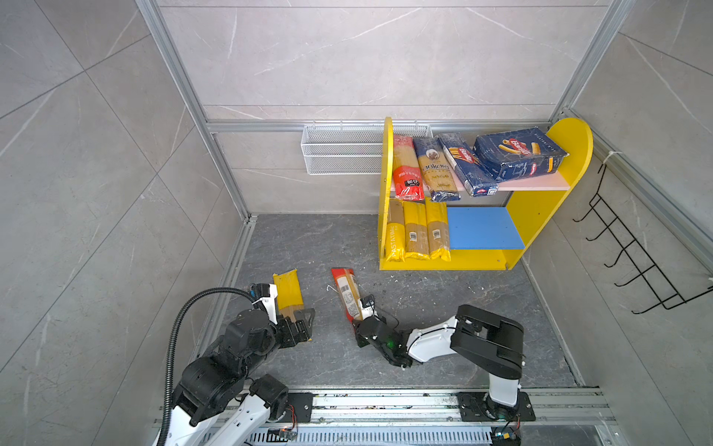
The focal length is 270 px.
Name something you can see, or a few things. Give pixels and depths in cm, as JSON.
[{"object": "blue Barilla rigatoni box", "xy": [522, 153], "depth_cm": 73.1}, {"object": "small tan pasta bag", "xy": [289, 300], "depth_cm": 95.1}, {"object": "yellow Pastatime spaghetti bag", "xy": [396, 233], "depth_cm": 92.7}, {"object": "blue yellow spaghetti bag", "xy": [439, 178], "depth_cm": 71.1}, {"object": "blue Barilla spaghetti bag", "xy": [481, 180], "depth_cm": 69.0}, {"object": "red yellow pasta bag", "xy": [408, 184], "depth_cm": 68.2}]
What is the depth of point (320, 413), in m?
0.75
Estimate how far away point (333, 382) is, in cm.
79.7
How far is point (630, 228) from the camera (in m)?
0.70
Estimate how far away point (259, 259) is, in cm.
107.7
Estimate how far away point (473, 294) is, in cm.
97.7
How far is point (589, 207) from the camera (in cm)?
80.5
